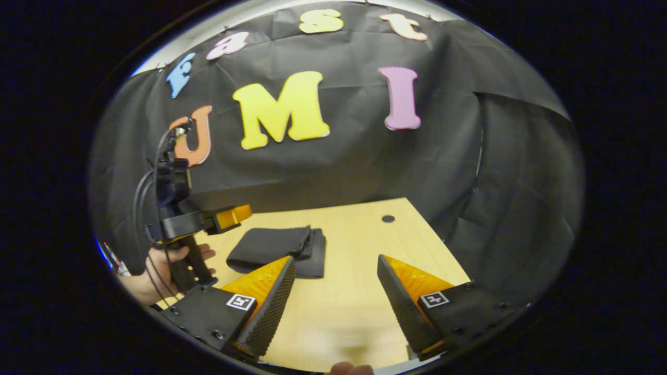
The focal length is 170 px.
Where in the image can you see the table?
[365, 270]

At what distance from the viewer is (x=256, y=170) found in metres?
0.632

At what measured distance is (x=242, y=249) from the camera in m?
0.423

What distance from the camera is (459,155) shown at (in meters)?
0.602

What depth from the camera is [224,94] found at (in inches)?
18.95

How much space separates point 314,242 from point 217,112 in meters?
0.708

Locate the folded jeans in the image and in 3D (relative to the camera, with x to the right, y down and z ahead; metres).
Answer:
[276,250], at (-0.158, 0.181, 0.411)

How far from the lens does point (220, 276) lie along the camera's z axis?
0.340 meters

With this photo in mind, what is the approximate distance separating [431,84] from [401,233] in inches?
26.58

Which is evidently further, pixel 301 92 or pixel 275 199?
pixel 275 199

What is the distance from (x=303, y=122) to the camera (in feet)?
1.846

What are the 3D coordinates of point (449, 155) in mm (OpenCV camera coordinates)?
(512, -183, 607)

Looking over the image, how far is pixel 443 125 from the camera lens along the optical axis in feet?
1.799

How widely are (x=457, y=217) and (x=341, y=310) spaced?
749 mm

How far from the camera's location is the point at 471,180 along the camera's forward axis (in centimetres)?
61.8

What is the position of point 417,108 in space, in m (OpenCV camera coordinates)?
(0.323, -0.372, 0.525)

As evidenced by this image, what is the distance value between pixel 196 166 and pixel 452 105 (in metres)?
1.208
